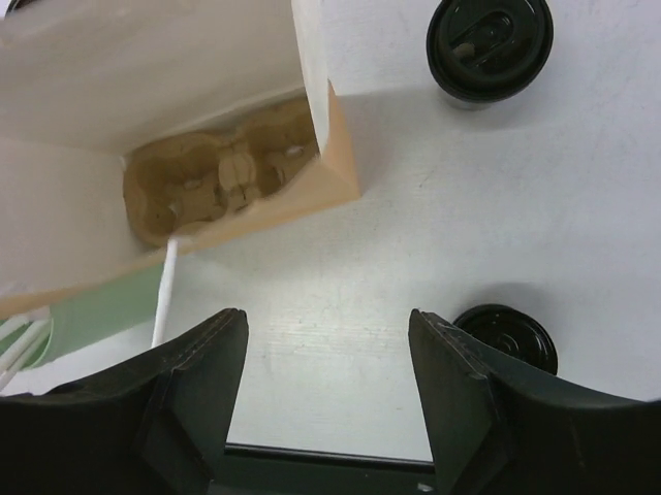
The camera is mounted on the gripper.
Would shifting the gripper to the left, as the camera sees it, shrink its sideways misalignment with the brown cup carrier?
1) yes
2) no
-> 1)
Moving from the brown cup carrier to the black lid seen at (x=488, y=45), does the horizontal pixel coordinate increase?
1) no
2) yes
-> 2)
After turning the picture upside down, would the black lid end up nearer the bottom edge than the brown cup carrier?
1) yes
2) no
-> 1)
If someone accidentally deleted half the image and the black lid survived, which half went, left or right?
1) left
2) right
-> 1)
